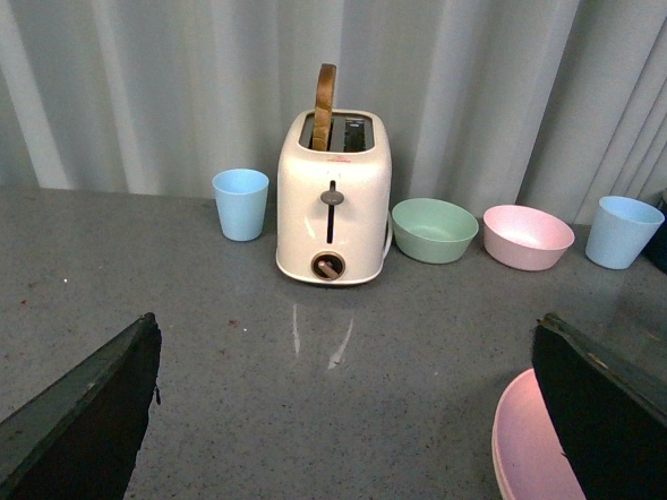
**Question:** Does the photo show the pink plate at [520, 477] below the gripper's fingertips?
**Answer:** Yes.

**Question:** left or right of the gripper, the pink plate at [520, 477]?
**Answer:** Right, that's it.

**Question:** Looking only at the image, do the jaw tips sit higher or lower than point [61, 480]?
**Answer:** In the image, the jaw tips appear higher than point [61, 480].

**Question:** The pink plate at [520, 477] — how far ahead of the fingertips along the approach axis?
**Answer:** 5.2in in the pointing direction.

